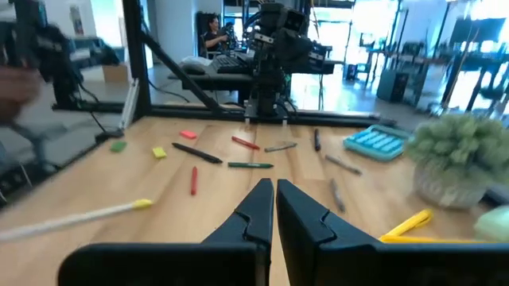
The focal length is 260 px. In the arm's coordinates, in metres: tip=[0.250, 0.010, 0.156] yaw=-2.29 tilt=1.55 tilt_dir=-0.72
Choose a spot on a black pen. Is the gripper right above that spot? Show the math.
Black pen: at (209, 158)
Where the gripper would land: below the image
Offset right in the image ~ -0.086 m
Offset up in the image ~ 0.371 m
Image right, in the arm's axes = (cos(yaw), sin(yaw)) = (cos(-2.29), sin(-2.29)) = (-0.659, -0.752)
Image up, in the arm's axes = (-sin(yaw), cos(yaw)) = (0.752, -0.659)
Move = offset right * image right + offset up * image up = -0.086 * (-0.659, -0.752) + 0.371 * (0.752, -0.659) = (0.336, -0.180) m
Target = tip + move = (0.250, 0.010) + (0.336, -0.180) = (0.586, -0.170) m
Length of the move = sqrt(0.336**2 + (-0.180)**2) = 0.381 m
Lined up (within 0.02 m)? 0.381 >= 0.02, so no
